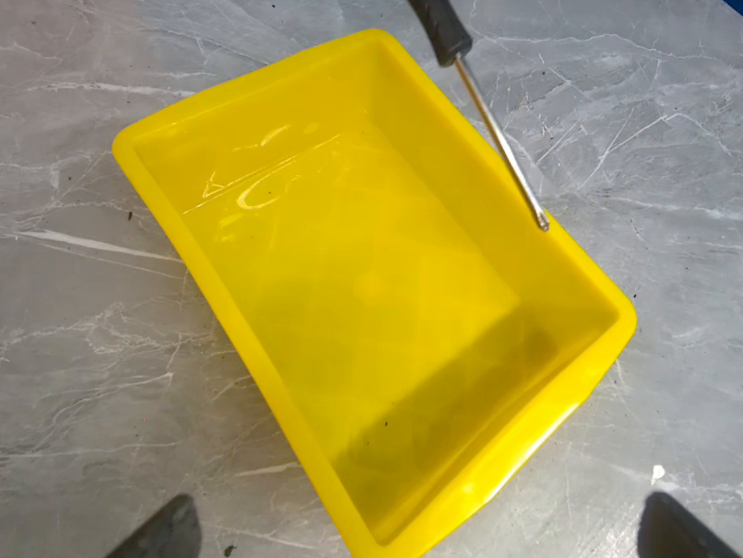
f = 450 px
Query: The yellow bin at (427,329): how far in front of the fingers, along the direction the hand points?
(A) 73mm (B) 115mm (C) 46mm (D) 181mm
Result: D
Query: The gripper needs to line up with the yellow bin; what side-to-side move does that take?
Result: Right 3mm
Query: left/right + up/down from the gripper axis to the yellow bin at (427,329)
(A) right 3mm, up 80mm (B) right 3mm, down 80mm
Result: B
